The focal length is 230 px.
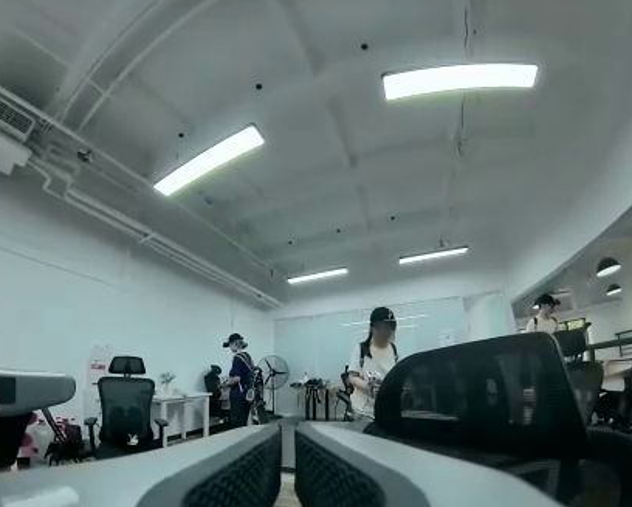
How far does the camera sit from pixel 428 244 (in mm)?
5475

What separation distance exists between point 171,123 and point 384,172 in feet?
9.719

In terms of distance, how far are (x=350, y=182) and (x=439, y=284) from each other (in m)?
3.067

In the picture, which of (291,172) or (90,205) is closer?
(90,205)

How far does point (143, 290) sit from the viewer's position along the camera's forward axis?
2.873 metres

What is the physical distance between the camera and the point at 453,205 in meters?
4.305

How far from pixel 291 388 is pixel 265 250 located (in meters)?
3.268

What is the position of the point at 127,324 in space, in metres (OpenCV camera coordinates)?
(-2.548, 0.858, 2.474)

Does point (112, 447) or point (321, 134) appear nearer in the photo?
point (112, 447)

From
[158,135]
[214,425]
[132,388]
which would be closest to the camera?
[132,388]

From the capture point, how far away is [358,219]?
15.350 feet

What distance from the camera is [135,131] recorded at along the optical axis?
7.476 feet

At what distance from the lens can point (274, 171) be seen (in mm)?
3379

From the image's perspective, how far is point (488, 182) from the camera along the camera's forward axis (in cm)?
368.9

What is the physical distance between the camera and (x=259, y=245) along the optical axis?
521.9 cm

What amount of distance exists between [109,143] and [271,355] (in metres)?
5.182

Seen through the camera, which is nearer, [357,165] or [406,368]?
[406,368]

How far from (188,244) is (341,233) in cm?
303.8

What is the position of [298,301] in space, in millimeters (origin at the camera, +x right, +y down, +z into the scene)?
(-450, 1224, 5912)

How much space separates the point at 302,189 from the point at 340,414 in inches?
173.22

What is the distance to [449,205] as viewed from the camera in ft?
14.186

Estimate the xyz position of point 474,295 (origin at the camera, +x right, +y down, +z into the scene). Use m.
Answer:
(3.476, 0.762, 4.631)

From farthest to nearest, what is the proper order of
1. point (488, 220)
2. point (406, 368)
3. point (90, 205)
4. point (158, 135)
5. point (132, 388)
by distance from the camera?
point (488, 220), point (158, 135), point (90, 205), point (132, 388), point (406, 368)
